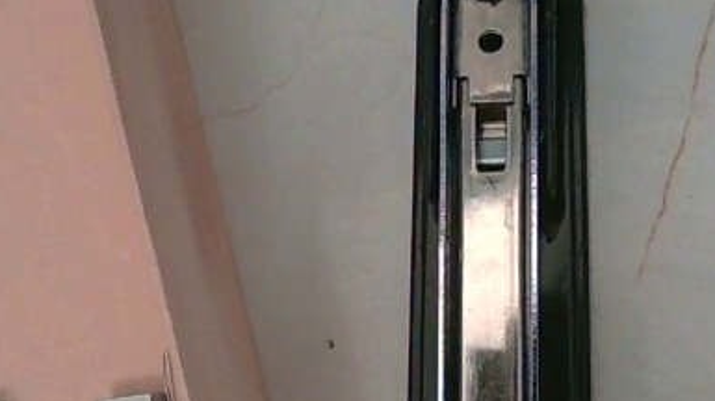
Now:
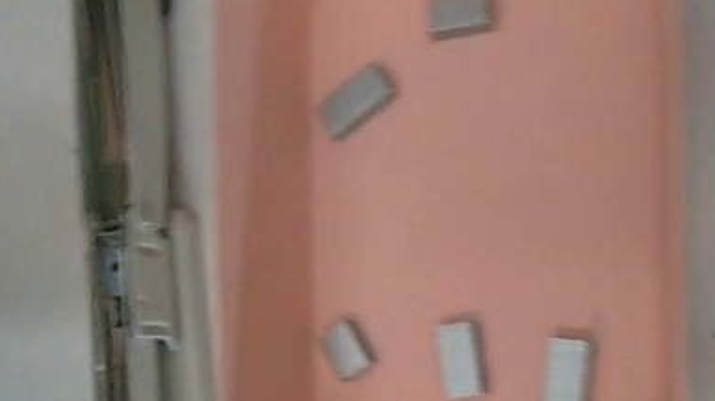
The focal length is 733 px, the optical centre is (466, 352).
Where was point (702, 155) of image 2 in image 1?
[246, 102]
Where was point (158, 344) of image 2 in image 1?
out of view
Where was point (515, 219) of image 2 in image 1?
[22, 246]
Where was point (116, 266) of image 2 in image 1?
out of view
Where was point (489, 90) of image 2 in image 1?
out of view
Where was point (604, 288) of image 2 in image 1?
[158, 314]
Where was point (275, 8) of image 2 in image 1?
out of view
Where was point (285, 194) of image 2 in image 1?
out of view
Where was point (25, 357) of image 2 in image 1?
out of view
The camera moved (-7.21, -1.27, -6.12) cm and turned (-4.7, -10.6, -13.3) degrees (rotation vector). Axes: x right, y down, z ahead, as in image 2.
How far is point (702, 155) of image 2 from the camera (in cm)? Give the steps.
Same point in image 1: (246, 102)
Lens distortion: small
With the camera's turn undone = (246, 102) rotated by (4.7, 10.6, 13.3) degrees = (451, 13)
Parallax in x = 451 − 702 = -251 px
Pixels from centre = 451 − 466 = -15 px
Depth = (focal length × move right − pixels from centre × move ahead) ÷ parallax = (733 × (-7.21) − (-15) × (-6.12)) ÷ (-251) = (-5284.93 − 91.8) ÷ (-251) = -5376.73 ÷ (-251) = 21.4 cm
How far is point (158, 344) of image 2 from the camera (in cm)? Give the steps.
Same point in image 1: out of view, so can't triangulate
Depth by eye ≈ 25.5 cm
